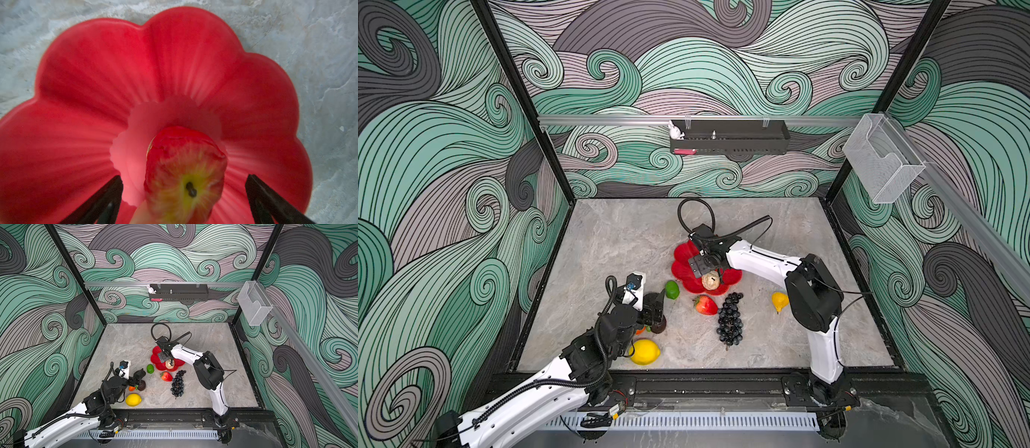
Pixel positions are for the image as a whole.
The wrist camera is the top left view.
Aiming the tool tip at the red apple at (174, 143) without moving forward requires 0.5 centimeters left and 2.8 centimeters up.
From where the picture was taken, the red apple at (174, 143) is about 8.9 centimeters away.
